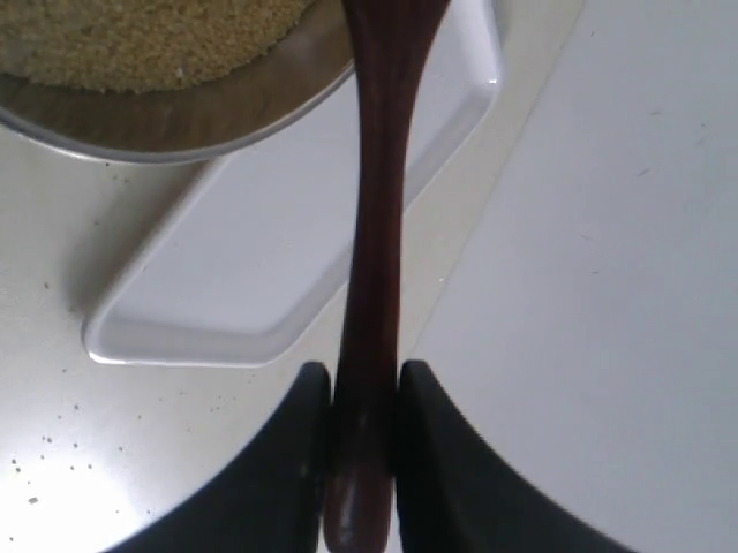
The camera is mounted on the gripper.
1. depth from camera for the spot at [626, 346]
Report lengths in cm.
52.3 cm.
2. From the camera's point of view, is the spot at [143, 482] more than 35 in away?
No.
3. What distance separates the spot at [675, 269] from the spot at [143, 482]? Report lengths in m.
Approximately 0.438 m.
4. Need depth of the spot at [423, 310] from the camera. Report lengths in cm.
It's 66.3 cm away.
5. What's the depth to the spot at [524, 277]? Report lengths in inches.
It's roughly 22.8 in from the lens.
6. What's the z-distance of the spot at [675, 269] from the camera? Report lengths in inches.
I'd estimate 18.4 in.
